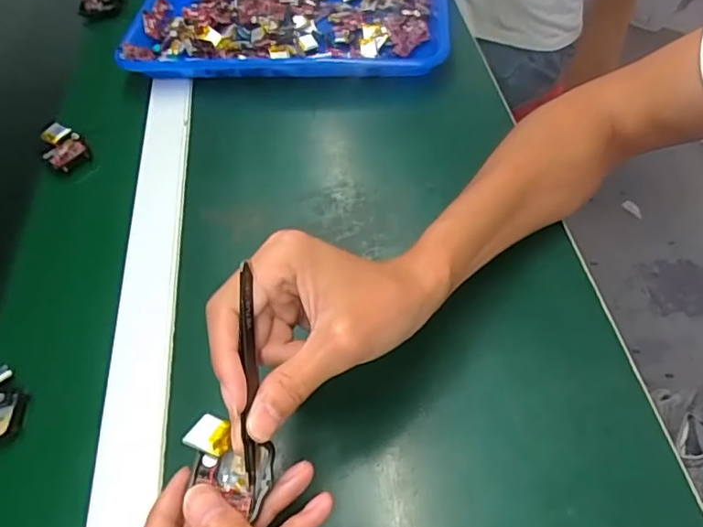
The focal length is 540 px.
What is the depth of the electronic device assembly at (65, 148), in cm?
49.6
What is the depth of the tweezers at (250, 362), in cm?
26.1
